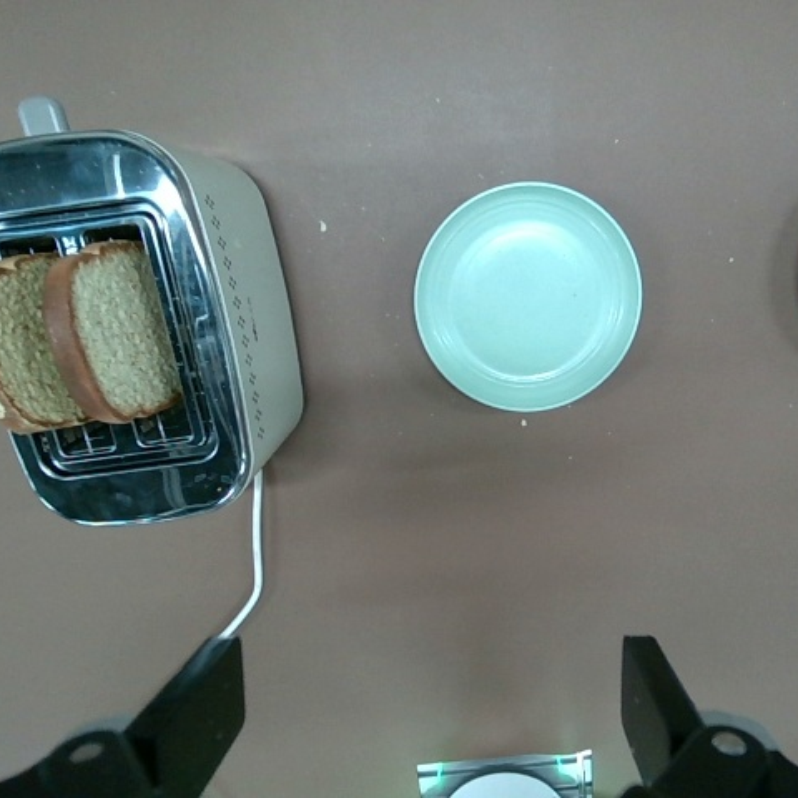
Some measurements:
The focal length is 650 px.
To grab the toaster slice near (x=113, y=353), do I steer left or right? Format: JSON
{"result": "left"}
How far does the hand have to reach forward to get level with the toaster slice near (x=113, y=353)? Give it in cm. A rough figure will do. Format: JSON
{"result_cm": 22}
